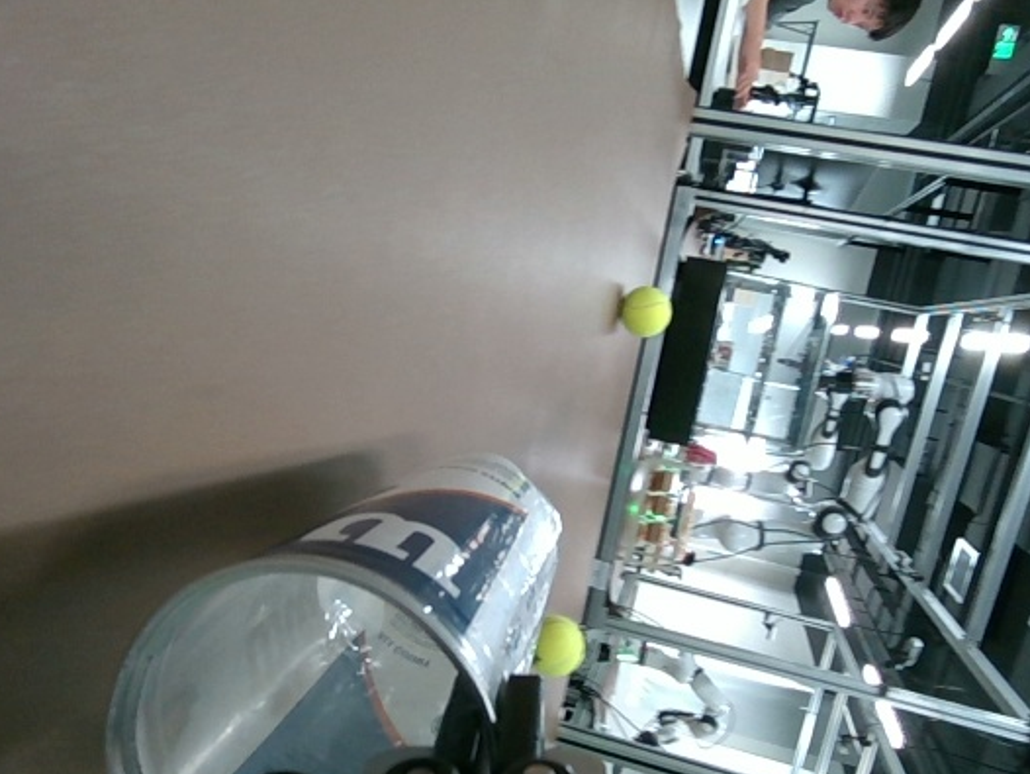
10 centimeters wide hole, the ball @ (645,308) pass or not
Yes or no?
yes
Report the depth value at the ball @ (645,308). (in cm)
about 100 centimeters
the depth at the can @ (314,657), in cm?
about 19 centimeters
